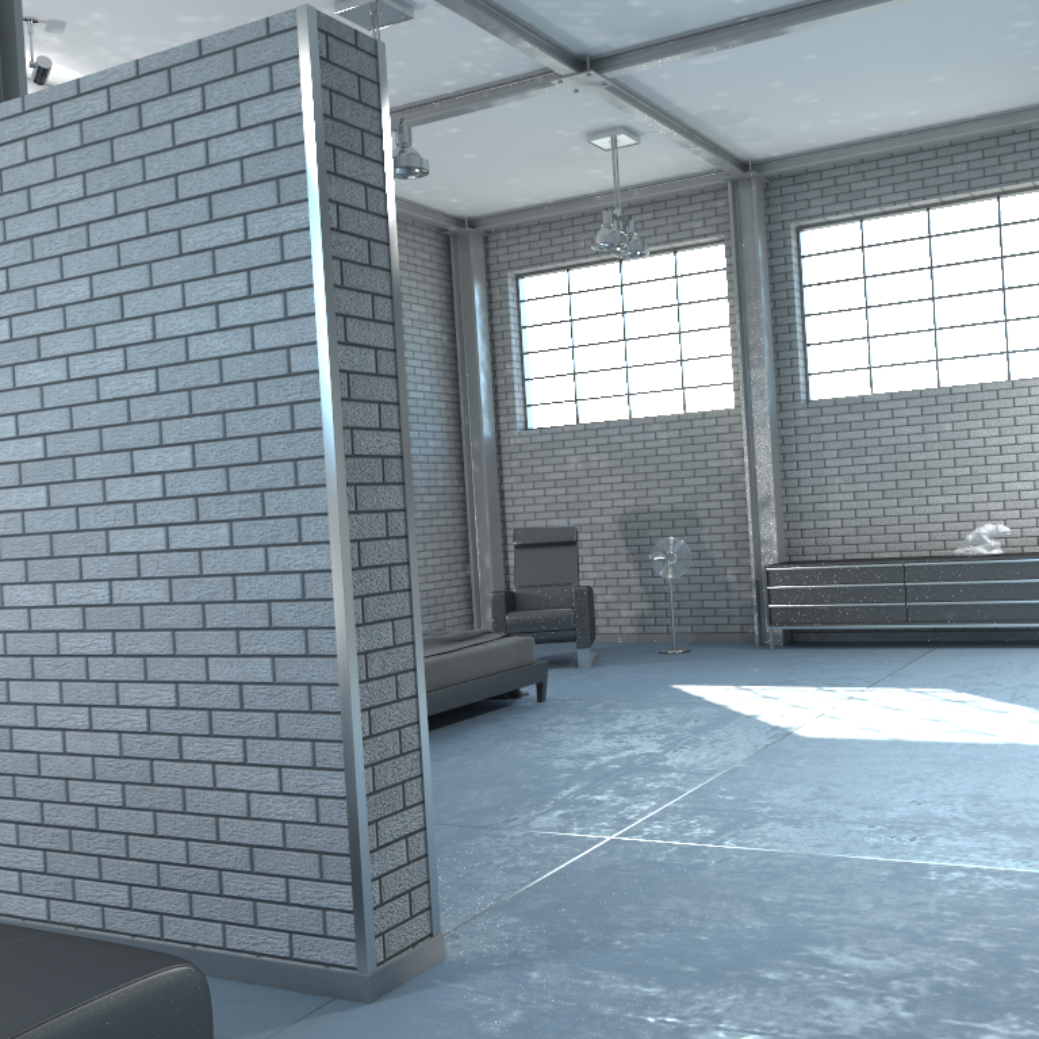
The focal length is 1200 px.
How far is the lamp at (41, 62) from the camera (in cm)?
644.8
